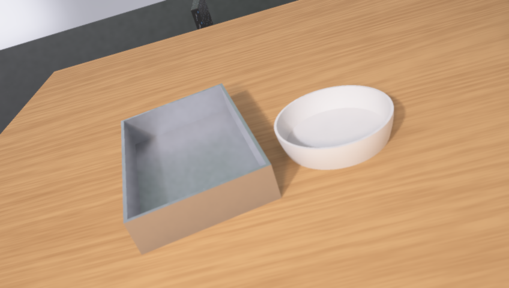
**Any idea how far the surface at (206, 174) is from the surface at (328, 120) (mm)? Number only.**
79

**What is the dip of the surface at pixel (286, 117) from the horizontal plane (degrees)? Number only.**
80

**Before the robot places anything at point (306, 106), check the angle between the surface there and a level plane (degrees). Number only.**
78

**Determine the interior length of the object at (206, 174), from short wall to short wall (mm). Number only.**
109

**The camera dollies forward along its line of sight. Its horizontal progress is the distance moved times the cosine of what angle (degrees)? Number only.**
31

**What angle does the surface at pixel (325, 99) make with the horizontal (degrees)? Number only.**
78

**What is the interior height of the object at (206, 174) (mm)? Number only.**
19

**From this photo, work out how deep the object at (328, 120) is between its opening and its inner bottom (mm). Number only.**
13

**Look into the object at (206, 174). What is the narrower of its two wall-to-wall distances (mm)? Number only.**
69

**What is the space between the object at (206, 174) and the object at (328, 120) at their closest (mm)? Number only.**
12

